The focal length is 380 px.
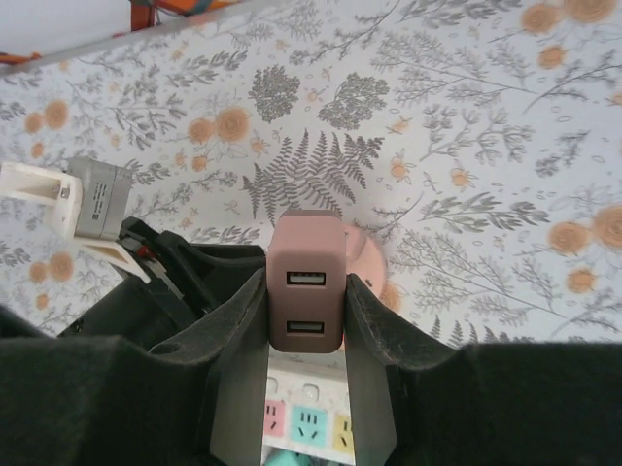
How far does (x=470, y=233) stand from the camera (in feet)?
1.170

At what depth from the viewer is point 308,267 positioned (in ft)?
0.396

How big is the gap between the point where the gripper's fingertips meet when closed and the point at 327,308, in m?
0.047

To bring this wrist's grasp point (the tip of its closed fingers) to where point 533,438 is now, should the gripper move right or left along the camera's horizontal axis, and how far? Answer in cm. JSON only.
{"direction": "right", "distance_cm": 2.0}

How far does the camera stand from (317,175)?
401mm

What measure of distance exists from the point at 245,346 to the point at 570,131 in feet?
1.226

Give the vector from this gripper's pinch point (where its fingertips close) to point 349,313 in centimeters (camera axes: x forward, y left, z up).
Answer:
(-3.9, -1.2, -0.4)

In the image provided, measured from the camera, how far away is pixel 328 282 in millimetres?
121

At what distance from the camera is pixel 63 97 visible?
505 millimetres

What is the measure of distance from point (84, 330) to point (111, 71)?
1.253ft

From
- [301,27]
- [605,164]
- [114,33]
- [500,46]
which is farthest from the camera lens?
[114,33]

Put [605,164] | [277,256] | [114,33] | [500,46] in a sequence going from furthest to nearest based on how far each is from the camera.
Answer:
[114,33], [500,46], [605,164], [277,256]

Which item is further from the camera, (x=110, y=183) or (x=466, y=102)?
(x=466, y=102)

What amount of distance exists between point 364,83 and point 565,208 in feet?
0.730

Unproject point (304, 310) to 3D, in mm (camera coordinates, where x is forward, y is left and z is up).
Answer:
(102, 2, -21)

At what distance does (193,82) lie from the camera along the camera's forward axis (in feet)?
1.474

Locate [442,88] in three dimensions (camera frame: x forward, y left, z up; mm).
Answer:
(370, -126, 139)

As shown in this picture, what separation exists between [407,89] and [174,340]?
0.362 metres

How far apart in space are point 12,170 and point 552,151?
404mm

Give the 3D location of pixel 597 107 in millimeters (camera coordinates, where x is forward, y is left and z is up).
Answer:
(333, -250, 109)

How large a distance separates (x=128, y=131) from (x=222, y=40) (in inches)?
6.33

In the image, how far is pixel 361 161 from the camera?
38.9 cm

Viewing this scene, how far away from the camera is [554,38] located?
1.130 ft

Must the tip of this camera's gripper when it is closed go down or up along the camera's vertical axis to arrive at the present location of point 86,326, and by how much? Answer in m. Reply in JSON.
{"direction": "down", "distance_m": 0.041}

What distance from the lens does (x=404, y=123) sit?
0.378 metres

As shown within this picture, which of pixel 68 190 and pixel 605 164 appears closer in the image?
pixel 68 190
